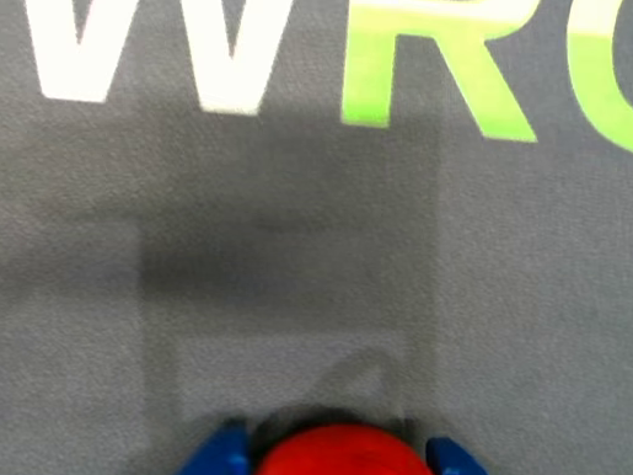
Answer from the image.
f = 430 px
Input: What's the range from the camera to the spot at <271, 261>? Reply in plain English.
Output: It's about 77 mm away.
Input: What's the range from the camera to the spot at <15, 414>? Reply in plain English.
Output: It's about 74 mm away.
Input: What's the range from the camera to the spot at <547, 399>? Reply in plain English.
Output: It's about 85 mm away.
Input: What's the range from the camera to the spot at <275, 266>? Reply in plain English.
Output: It's about 77 mm away.
